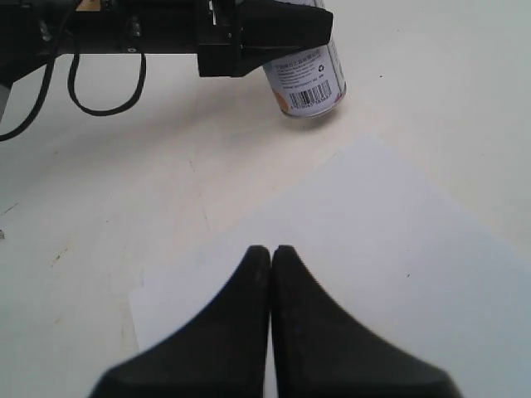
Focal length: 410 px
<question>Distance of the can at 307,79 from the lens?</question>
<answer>The depth is 32.8 centimeters.</answer>
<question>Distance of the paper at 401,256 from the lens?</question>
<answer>The depth is 25.0 centimeters.</answer>
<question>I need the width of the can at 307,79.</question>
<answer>About 5.9 centimeters across.</answer>
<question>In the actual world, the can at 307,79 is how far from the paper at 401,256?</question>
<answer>15.8 centimeters</answer>
